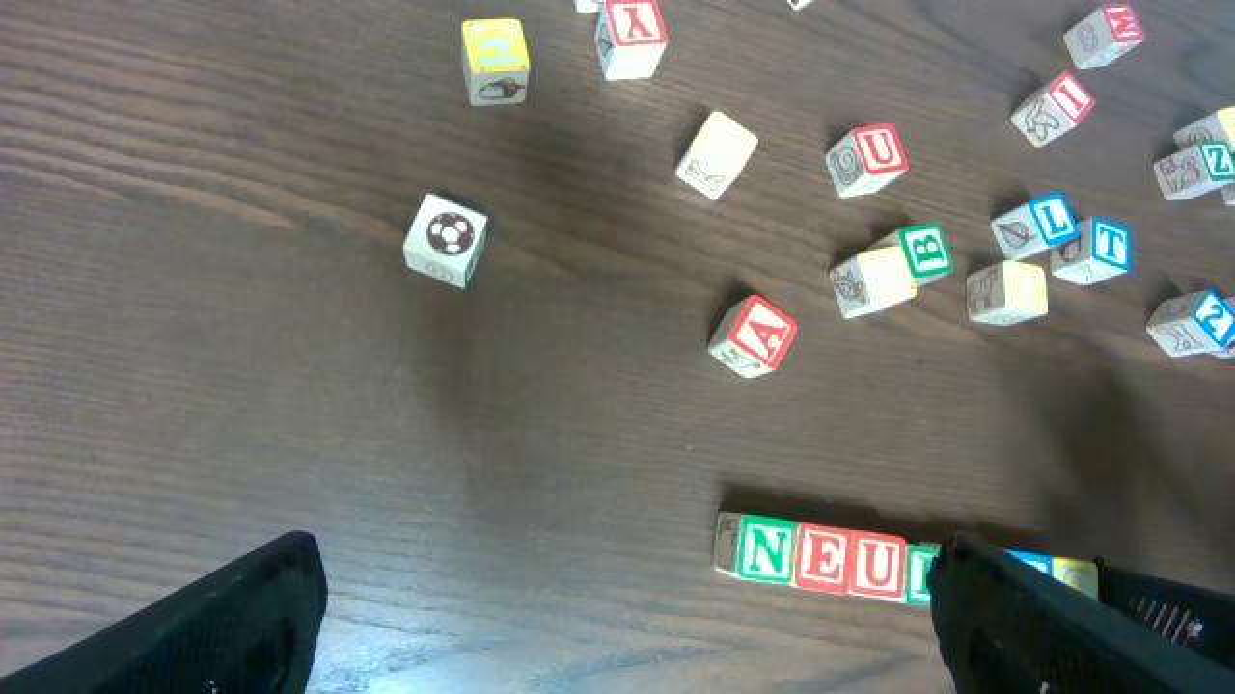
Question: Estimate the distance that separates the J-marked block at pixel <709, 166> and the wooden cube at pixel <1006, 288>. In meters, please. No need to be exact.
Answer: approx 0.19 meters

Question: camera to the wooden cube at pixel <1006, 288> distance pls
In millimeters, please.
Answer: Maybe 361 millimeters.

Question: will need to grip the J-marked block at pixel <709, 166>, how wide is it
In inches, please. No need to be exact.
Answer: Close to 1 inch.

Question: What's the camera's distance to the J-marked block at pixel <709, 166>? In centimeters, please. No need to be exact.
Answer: The camera is 34 centimeters from the J-marked block at pixel <709, 166>.

